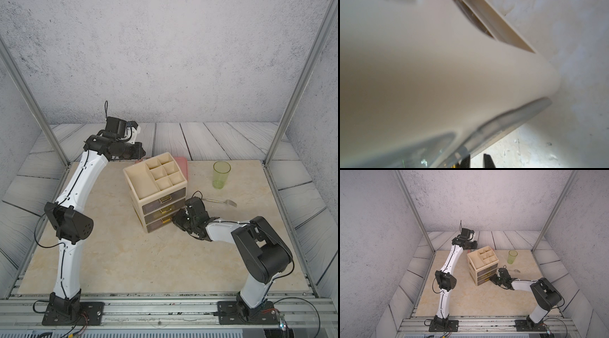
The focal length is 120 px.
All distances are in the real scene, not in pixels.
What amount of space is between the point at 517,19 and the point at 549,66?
4.7 cm

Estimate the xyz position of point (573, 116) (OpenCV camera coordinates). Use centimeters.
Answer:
(6.8, 2.1, 7.8)

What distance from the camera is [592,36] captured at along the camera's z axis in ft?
0.230

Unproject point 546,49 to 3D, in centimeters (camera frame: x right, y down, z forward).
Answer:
(5.4, -2.4, 8.9)

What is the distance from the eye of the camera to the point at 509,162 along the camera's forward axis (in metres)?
0.118

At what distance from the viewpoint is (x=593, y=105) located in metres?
0.071

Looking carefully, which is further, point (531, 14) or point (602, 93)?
point (531, 14)

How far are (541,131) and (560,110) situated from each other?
0.074 feet

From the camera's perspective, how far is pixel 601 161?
6.8cm

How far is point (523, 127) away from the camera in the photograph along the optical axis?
105mm

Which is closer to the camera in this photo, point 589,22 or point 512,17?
point 589,22

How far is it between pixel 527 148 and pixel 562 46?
0.270 feet

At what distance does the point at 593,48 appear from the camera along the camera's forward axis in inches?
2.76

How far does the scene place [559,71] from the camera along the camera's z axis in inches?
3.27

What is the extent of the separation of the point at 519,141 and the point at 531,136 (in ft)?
0.044

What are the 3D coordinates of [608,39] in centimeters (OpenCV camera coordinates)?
(7.5, -2.3, 6.6)

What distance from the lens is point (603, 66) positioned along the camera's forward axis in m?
0.067

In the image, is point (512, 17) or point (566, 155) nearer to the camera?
point (566, 155)

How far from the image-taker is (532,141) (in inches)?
3.91

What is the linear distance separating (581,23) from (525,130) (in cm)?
8.2

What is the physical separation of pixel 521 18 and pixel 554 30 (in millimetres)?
29
